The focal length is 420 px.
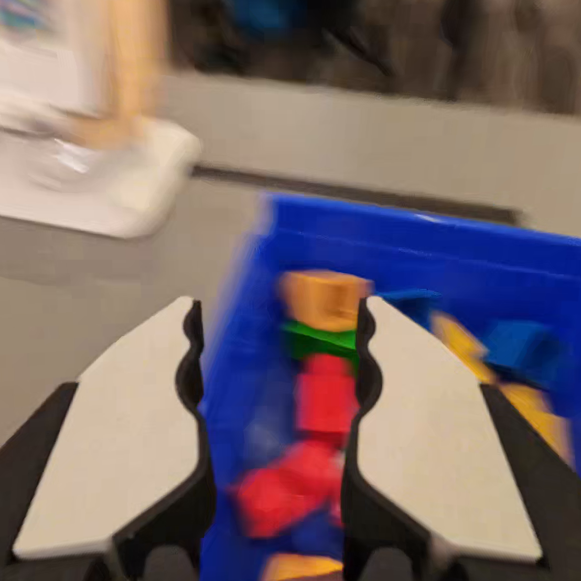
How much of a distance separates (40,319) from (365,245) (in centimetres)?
26.9

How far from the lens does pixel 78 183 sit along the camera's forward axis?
1.424 ft

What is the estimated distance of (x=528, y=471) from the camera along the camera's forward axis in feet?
0.230

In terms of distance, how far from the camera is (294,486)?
0.229m

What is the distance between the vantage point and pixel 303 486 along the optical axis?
0.229 metres

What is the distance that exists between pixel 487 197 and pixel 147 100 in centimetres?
31.6

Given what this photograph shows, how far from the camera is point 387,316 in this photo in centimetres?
11.4

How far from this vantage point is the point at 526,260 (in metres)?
0.262

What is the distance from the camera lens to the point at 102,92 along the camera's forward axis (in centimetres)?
27.4

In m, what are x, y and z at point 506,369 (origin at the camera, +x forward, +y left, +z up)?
(0.263, -0.136, -0.052)

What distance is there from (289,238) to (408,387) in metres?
0.211

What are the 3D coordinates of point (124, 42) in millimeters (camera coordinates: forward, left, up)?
(262, 97, 143)

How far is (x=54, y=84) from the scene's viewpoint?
0.914 ft

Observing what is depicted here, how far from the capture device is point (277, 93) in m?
0.535

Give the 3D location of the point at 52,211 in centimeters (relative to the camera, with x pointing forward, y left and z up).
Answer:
(41.6, 23.0, 7.4)
